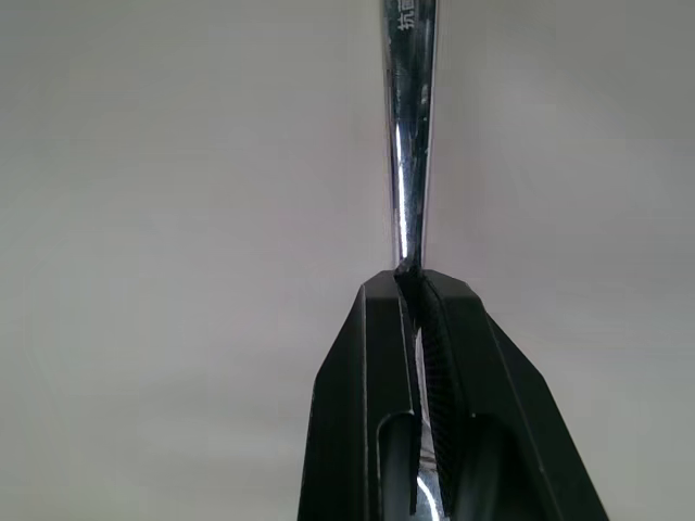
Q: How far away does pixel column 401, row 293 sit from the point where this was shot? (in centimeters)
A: ~8.0 cm
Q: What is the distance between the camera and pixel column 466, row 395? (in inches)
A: ~2.4 in
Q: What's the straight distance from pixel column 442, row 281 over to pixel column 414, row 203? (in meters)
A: ~0.018 m
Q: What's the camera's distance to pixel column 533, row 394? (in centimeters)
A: ~6.3 cm
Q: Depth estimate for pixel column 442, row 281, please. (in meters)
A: ~0.083 m
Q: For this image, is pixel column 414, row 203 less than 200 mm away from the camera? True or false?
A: true
